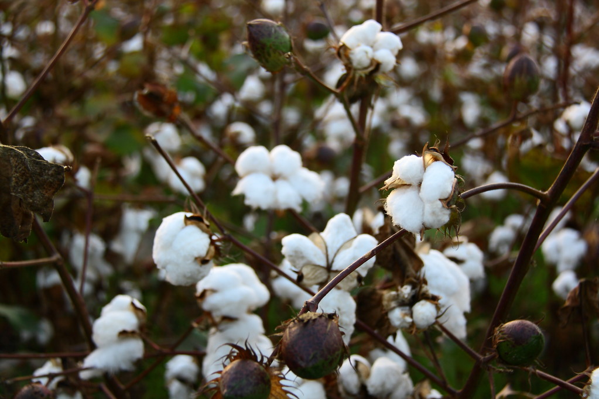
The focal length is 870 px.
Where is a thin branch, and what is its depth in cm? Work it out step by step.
Pixel: (347, 271)
Opposite edges: (300, 312), (402, 229)
Apparent size = √((402 − 300)² + (312 − 229)²) = 132 px
Real size ≈ 7.9 cm
Depth = focal length × real size / apparent size = 870 × 7.9 / 132 = 52.1 cm
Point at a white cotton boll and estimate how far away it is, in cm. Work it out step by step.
Pixel: (181, 250)
Opposite edges: (171, 215), (190, 284)
Apparent size = √((190 − 171)² + (284 − 215)²) = 72 px
Real size ≈ 5.0 cm
Depth = focal length × real size / apparent size = 870 × 5.0 / 72 = 60.4 cm
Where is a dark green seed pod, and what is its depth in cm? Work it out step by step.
Pixel: (312, 345)
Opposite edges: (300, 376), (326, 314)
Apparent size = √((326 − 300)² + (376 − 314)²) = 67 px
Real size ≈ 3.8 cm
Depth = focal length × real size / apparent size = 870 × 3.8 / 67 = 49.3 cm
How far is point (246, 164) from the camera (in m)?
0.72
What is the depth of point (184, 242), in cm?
59.1
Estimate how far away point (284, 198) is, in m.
0.71
